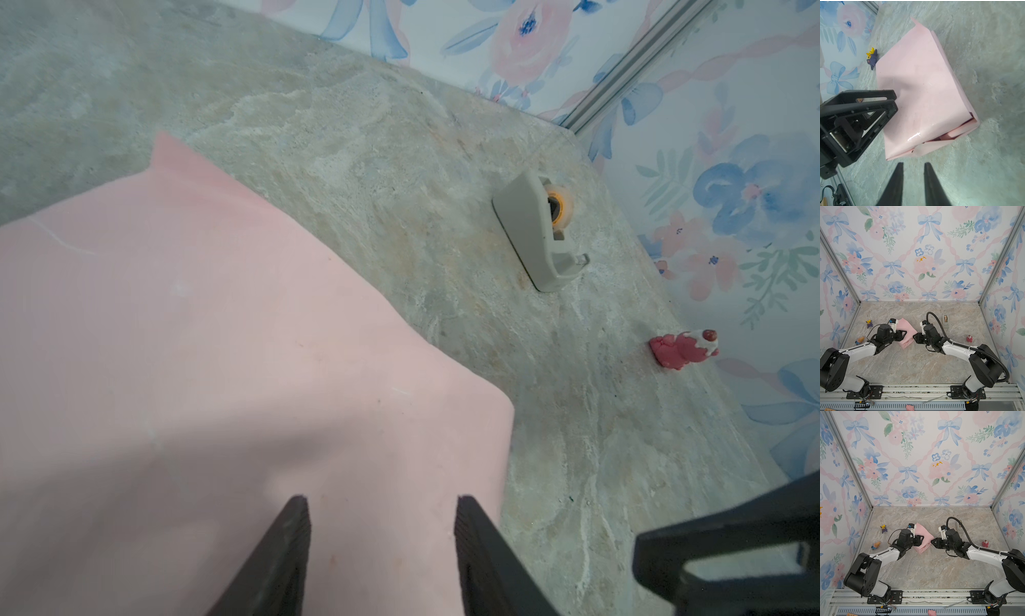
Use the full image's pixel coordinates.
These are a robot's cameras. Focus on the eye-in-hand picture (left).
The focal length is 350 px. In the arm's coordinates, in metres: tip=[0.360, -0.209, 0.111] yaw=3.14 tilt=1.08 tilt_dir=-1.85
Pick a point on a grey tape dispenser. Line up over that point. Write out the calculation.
Grey tape dispenser: pixel (537, 235)
Going straight down, the gripper lands at: (350, 520)
Error right in the image ≈ 0.218 m
Error up in the image ≈ 0.247 m
Image right, in the arm's axes = (cos(yaw), sin(yaw)) = (cos(3.14), sin(3.14)) = (-1.000, 0.002)
Image up, in the arm's axes = (-sin(yaw), cos(yaw)) = (-0.002, -1.000)
Move = error right × image right + error up × image up = 0.218 × (-1.000, 0.002) + 0.247 × (-0.002, -1.000) = (-0.218, -0.247) m
New position = tip + move = (0.360, -0.209) + (-0.218, -0.247) = (0.142, -0.456) m
Length of the move = √((-0.218)² + (-0.247)²) = 0.329 m
Lined up before moving (within 0.02 m)? 0.329 ≥ 0.02, so no
